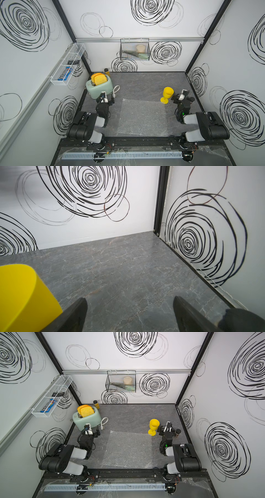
<question>Depth reading at point column 157, row 296 in m?</question>
<answer>0.228</answer>
<question>Say which is more distant from the camera: point column 238, row 201 or point column 232, row 277.</question>
<answer>point column 232, row 277</answer>
<question>How far off is point column 157, row 296 from point column 232, row 277 in m?</question>
<answer>0.205</answer>
<question>How much distance separates the camera from point column 58, row 267 in m?</question>
<answer>0.327</answer>
<question>Depth to point column 153, row 295, please. Give it in m.</question>
<answer>0.233</answer>
<question>Can you tell how far point column 114, row 217 is from the camera in m?</question>
<answer>0.472</answer>
